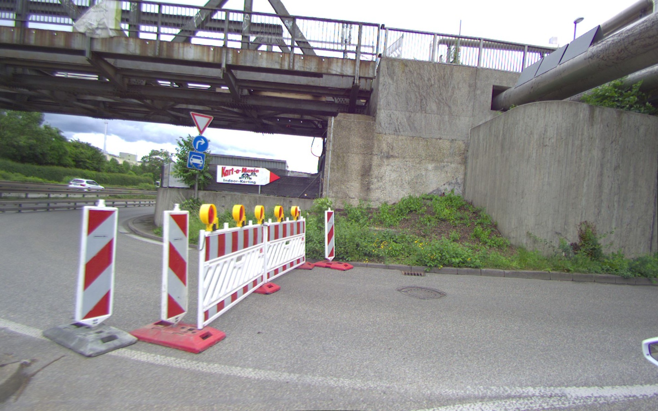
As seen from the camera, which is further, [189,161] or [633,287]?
[189,161]

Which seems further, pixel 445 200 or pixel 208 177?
pixel 208 177

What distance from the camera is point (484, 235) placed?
31.6 ft

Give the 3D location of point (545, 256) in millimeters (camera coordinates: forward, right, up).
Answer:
(8348, 5302, -1156)

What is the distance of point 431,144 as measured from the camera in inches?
506

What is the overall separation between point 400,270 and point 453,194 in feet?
16.8

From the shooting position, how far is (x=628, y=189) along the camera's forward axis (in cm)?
927

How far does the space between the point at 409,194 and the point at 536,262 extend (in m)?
4.55

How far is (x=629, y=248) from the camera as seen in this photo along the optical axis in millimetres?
7991

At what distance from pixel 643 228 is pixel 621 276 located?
290 cm

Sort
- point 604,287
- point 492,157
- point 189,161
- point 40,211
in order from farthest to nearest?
point 40,211
point 189,161
point 492,157
point 604,287

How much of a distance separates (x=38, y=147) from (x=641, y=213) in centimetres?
8764

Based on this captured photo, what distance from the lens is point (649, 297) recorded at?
601 centimetres

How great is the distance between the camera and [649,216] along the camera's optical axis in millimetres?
9371

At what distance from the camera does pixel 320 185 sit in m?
12.9

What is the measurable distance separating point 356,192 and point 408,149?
252 centimetres

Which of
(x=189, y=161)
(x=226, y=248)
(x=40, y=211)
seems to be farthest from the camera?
(x=40, y=211)

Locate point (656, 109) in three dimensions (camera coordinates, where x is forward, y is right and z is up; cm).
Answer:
(989, 952, 278)

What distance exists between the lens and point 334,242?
320 inches

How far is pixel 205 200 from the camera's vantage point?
41.6 ft

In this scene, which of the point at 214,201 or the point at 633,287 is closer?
the point at 633,287

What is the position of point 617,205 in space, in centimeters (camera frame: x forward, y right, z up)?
(923, 781, 7)

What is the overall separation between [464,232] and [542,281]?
9.92 feet
